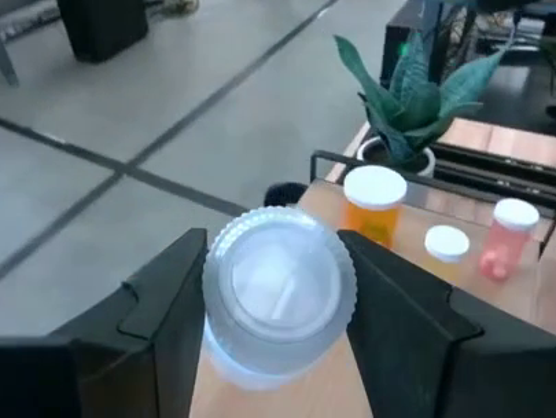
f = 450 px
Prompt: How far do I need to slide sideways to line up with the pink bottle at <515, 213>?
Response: Right by 7.0 in

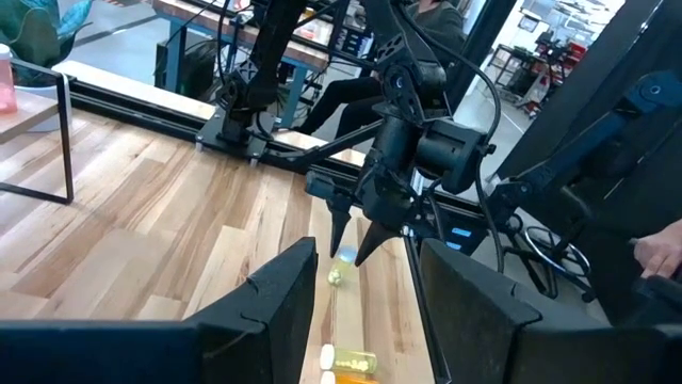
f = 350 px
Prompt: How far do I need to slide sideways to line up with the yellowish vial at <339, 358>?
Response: Left by 0.6 in

